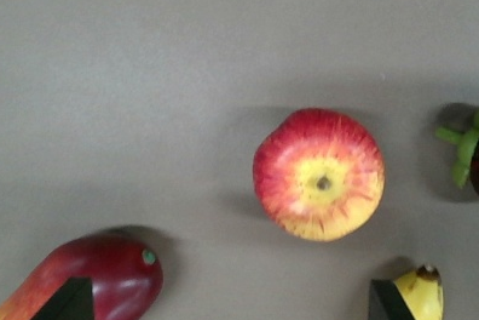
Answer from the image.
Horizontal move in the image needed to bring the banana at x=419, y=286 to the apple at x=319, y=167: left.
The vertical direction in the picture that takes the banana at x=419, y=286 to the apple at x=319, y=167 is up.
